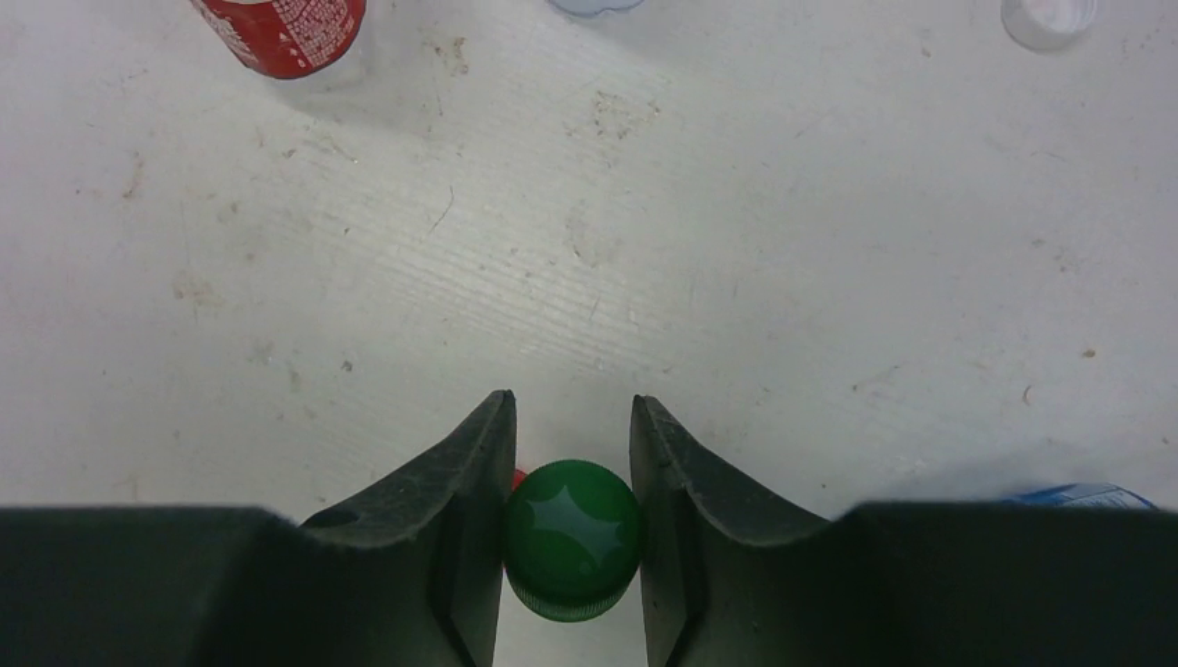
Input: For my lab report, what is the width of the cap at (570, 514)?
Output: Around 0.026m
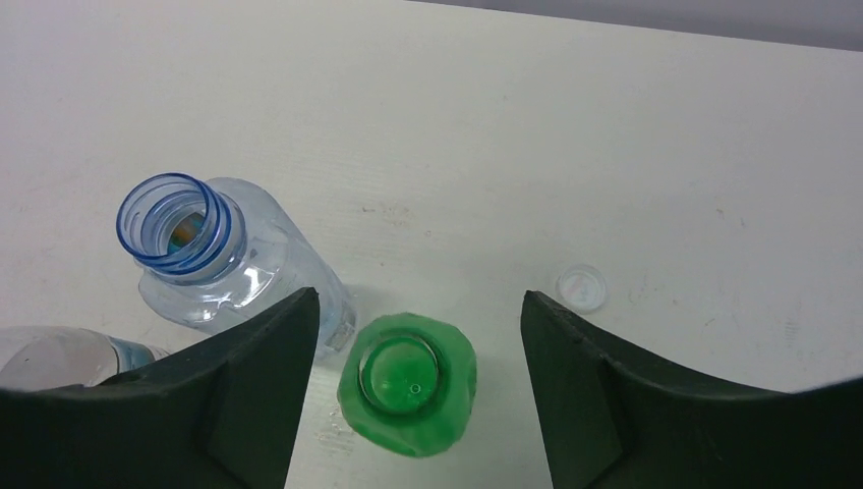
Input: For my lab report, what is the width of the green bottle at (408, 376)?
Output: Around 0.043m
